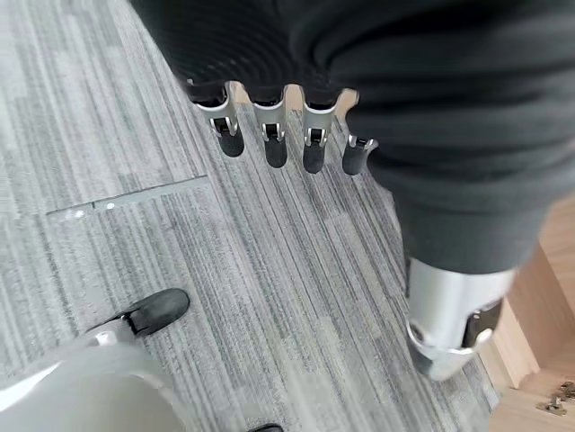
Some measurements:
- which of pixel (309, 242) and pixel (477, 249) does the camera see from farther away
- Pixel (309, 242) is more distant.
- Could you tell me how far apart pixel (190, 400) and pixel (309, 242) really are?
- They're about 40 cm apart.
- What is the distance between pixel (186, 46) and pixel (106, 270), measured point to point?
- Close to 59 cm.
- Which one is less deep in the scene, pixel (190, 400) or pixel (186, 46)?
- The nearer one is pixel (186, 46).
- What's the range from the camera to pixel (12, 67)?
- 57 cm from the camera.
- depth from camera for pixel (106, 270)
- 54 cm from the camera.
